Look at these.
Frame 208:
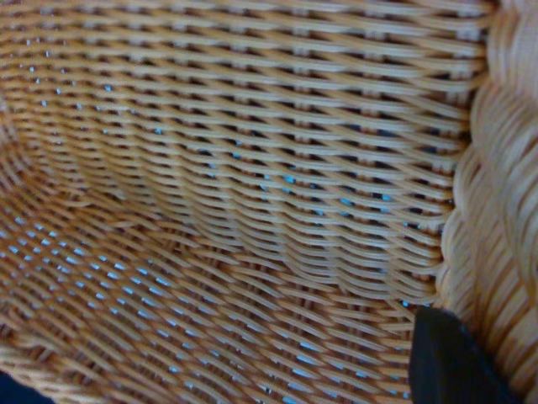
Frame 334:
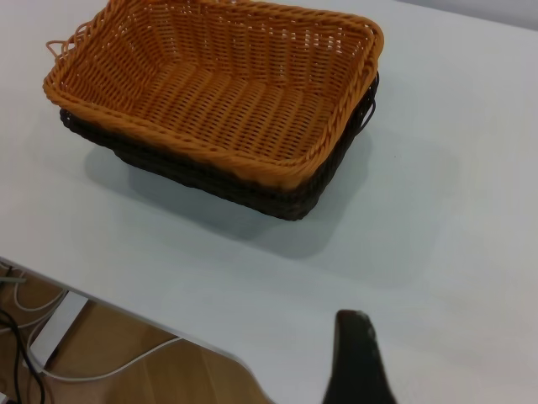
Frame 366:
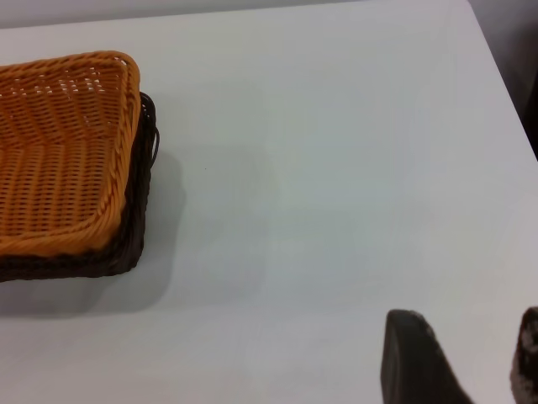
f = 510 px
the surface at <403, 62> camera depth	660 mm
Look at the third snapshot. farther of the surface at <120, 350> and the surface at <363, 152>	The surface at <363, 152>
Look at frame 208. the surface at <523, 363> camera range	91 mm
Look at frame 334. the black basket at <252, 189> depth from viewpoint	475 mm
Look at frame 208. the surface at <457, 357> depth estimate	99 mm
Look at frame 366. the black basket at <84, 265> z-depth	438 mm
